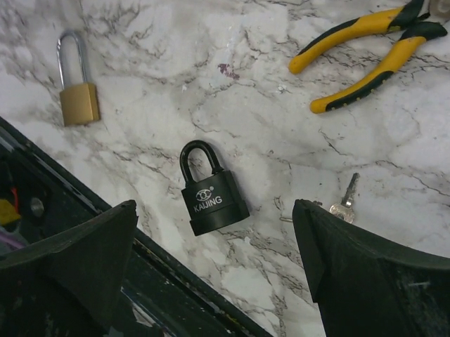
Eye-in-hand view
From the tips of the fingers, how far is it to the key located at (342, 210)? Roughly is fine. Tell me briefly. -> Something like 130mm.
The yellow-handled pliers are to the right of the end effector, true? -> Yes.
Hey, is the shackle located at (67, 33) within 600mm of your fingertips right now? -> Yes.
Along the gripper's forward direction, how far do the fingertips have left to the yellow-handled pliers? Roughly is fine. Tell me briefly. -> The yellow-handled pliers: 113mm.
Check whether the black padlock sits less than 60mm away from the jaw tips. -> No.
